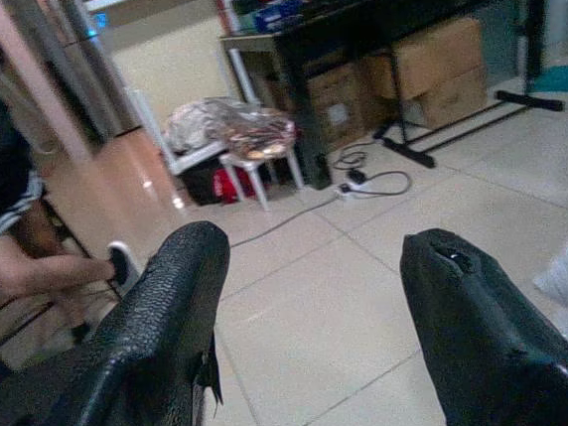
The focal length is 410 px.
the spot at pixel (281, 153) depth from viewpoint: 1.672 m
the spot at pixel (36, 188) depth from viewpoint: 1.197 m
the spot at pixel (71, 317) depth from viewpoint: 1.336 m
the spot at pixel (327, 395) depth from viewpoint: 0.991 m
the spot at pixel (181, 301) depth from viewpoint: 0.067 m
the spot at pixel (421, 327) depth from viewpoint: 0.089 m
